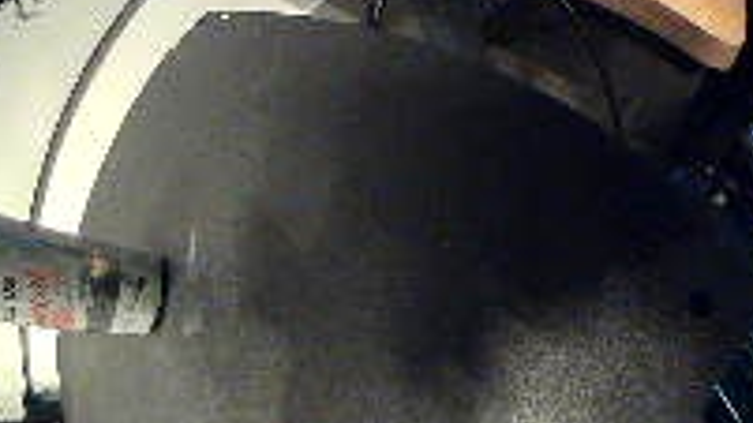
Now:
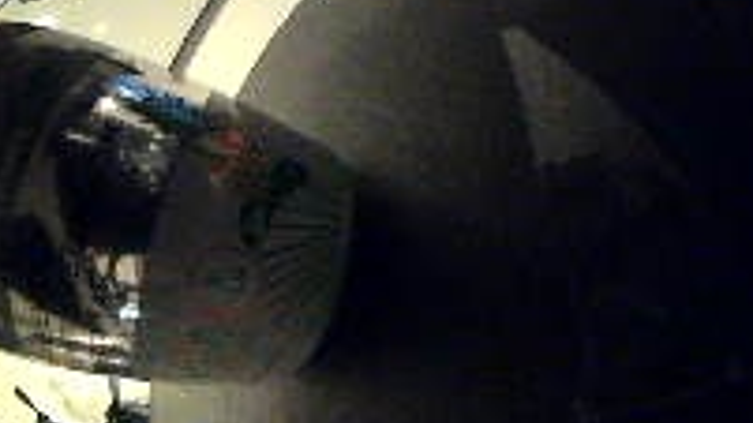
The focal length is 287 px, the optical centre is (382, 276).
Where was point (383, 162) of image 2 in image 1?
[165, 270]
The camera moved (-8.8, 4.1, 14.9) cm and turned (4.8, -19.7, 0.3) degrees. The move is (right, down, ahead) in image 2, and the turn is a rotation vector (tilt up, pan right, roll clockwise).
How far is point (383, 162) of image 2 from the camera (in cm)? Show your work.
In image 1: (165, 270)
Lens distortion: too large to triangulate
Depth by eye ≈ 6.7 cm
